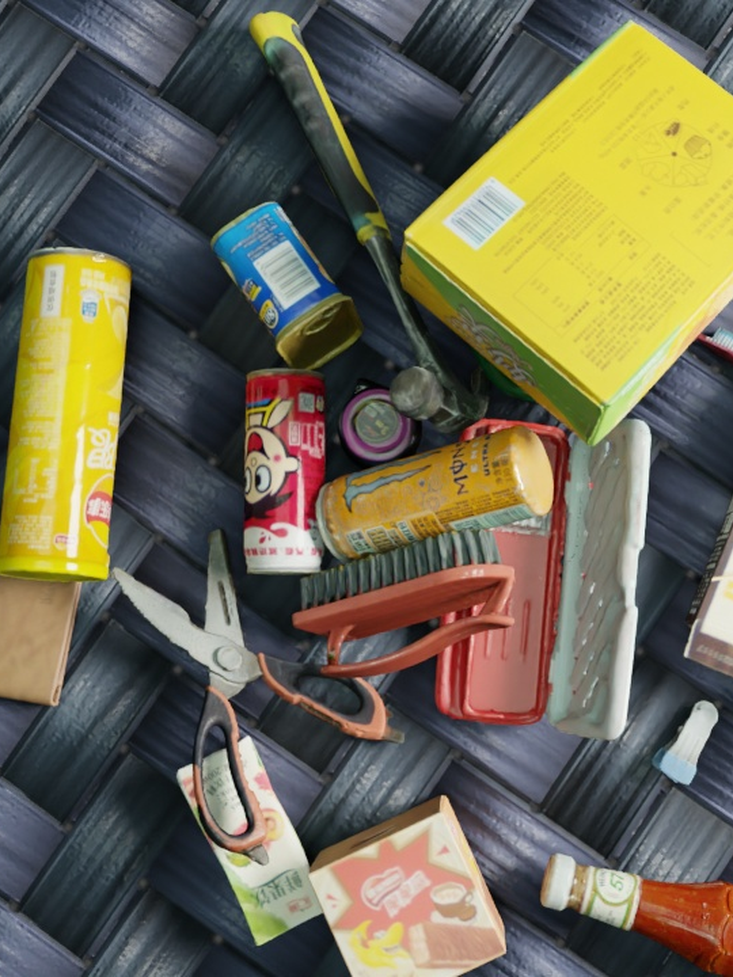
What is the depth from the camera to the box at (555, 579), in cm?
80.8
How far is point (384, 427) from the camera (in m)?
0.816
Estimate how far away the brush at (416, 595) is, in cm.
78.3
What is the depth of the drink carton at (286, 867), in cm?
80.8
